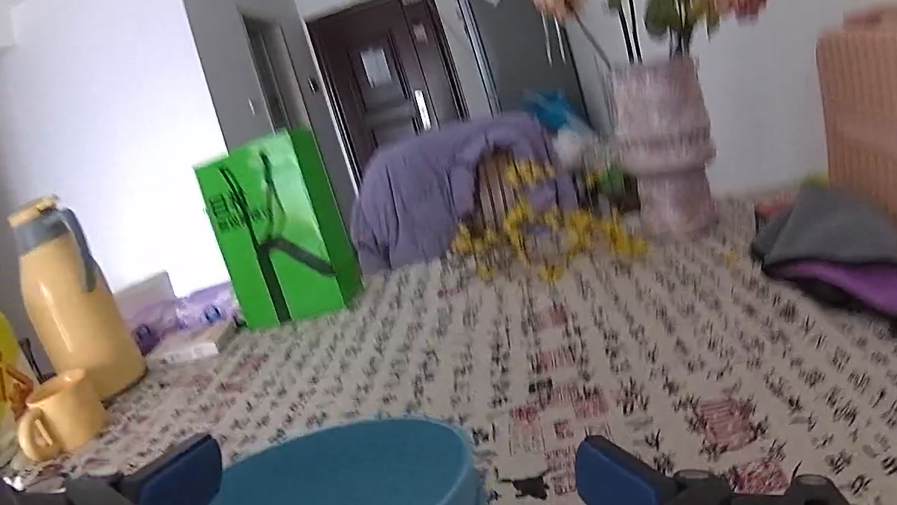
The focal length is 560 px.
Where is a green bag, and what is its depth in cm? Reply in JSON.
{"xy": [269, 197], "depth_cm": 79.2}
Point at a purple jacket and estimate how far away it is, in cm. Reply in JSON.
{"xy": [418, 183], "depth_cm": 143.5}
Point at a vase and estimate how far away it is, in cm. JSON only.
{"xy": [661, 116], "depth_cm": 62.7}
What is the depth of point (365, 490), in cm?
30.0
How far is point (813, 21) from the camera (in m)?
0.627
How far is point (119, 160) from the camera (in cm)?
308.5
